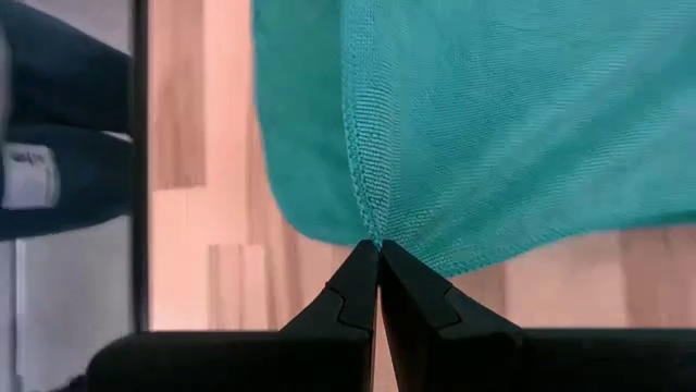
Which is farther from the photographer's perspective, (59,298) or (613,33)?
(59,298)

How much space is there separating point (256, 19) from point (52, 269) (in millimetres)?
1721

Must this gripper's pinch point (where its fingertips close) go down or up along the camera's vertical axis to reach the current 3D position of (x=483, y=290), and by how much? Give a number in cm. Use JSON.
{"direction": "down", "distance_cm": 2.6}

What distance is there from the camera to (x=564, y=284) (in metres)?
0.157

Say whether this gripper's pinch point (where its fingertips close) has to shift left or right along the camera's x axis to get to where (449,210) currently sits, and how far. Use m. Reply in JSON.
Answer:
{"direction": "right", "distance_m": 0.031}

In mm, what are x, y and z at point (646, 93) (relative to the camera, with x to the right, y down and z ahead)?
(121, -41, 140)

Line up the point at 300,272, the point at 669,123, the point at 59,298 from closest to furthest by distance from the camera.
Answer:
the point at 669,123 → the point at 300,272 → the point at 59,298

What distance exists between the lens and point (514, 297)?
0.537 ft

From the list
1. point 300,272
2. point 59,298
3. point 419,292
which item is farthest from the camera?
point 59,298

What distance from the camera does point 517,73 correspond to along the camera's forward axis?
6.02 inches

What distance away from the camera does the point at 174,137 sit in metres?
0.243

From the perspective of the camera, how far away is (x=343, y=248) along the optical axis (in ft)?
0.642

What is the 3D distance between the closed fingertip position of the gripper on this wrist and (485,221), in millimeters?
57

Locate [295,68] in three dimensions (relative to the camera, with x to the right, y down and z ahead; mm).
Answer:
(-29, -74, 205)

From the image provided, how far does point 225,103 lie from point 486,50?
0.519 feet

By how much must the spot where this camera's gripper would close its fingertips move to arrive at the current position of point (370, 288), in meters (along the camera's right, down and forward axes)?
(-0.005, 0.000, -0.037)

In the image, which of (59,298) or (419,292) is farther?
(59,298)

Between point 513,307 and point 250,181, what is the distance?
160 millimetres

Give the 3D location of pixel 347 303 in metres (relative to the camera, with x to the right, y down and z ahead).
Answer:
(0.000, 0.020, 0.066)

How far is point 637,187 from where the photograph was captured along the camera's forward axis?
0.139 meters

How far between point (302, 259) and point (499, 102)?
13.0 centimetres

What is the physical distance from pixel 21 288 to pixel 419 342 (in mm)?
2041

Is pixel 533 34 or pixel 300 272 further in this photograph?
pixel 300 272

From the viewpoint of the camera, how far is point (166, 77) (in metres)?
0.248

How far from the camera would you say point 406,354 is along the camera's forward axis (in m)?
0.075

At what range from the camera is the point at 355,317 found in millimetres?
61

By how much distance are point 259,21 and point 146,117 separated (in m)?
0.111
